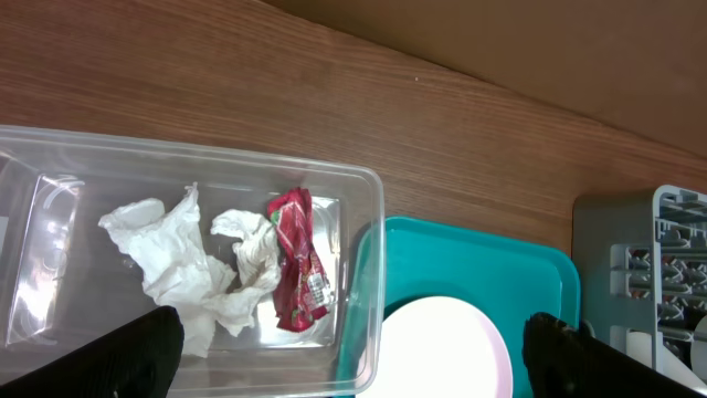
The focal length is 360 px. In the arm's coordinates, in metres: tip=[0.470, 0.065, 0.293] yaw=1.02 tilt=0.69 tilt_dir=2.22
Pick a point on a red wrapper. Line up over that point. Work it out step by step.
Red wrapper: pixel (301, 294)
Where the gripper would land: (276, 281)
Error right in the picture ≈ 0.023 m
Error up in the picture ≈ -0.013 m
Picture right, in the arm's axes = (cos(yaw), sin(yaw)) = (cos(1.02), sin(1.02)) = (0.523, 0.852)
Picture up, in the arm's axes = (-sin(yaw), cos(yaw)) = (-0.852, 0.523)
Move = error right * picture right + error up * picture up = 0.023 * (0.523, 0.852) + (-0.013) * (-0.852, 0.523) = (0.023, 0.013) m
Goal = tip + move = (0.470, 0.065) + (0.023, 0.013) = (0.493, 0.078) m
Length of the move = sqrt(0.023^2 + 0.013^2) = 0.026 m
Lined up already (within 0.02 m)? 0.026 >= 0.02, so no
